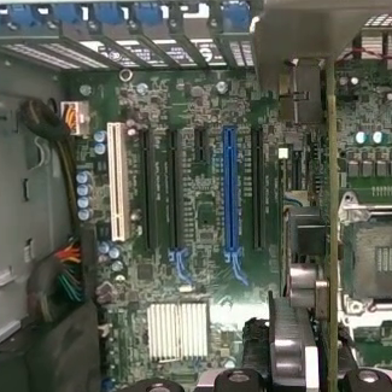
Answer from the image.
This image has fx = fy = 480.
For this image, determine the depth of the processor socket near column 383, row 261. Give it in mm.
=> Approximately 340 mm.
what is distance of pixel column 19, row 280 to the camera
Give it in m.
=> Maybe 0.310 m.
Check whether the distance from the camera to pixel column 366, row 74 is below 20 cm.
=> no
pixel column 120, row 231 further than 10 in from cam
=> yes
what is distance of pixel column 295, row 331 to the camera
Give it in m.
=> The camera is 0.123 m from pixel column 295, row 331.
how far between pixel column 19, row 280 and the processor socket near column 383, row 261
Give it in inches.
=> My estimate is 9.8 in.
